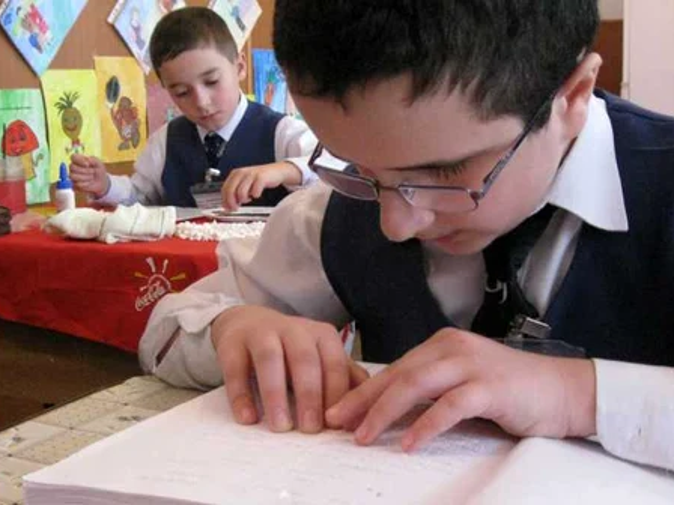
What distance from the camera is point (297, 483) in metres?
0.52

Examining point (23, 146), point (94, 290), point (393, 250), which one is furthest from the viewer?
point (23, 146)

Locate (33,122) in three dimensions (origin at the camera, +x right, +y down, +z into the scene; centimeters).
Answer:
(-67, -29, 223)

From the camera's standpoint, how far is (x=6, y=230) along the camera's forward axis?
1628 millimetres

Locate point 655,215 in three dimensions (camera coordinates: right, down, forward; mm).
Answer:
(234, -27, 724)

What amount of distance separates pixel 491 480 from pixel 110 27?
2181 millimetres

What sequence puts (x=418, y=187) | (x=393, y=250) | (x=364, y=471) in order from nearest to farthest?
1. (x=364, y=471)
2. (x=418, y=187)
3. (x=393, y=250)

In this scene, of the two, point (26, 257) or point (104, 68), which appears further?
point (104, 68)

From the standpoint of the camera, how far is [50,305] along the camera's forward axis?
150 cm

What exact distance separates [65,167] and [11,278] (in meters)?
0.64

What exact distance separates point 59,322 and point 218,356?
2.74 ft

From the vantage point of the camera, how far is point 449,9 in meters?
0.56

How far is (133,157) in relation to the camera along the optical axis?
2.56 metres

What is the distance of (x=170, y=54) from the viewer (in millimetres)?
2154

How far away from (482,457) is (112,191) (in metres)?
1.74

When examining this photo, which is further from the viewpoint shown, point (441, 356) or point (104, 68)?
point (104, 68)

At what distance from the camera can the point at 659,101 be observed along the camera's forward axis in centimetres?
438

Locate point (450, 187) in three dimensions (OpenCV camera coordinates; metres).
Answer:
(0.07, -0.04, 0.63)

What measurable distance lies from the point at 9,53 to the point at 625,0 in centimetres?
310

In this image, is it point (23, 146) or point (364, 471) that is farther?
point (23, 146)

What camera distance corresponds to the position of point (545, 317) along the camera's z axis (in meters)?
0.75

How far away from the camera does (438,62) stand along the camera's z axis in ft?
1.87

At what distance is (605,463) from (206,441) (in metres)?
0.23
